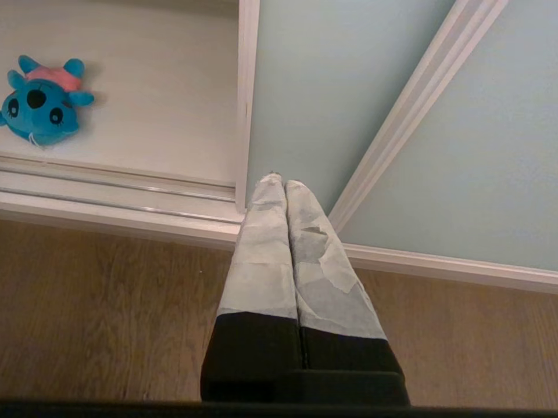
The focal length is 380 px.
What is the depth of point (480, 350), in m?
0.661
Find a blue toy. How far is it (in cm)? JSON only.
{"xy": [37, 114], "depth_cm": 62.8}
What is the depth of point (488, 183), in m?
0.421
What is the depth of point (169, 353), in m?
0.630
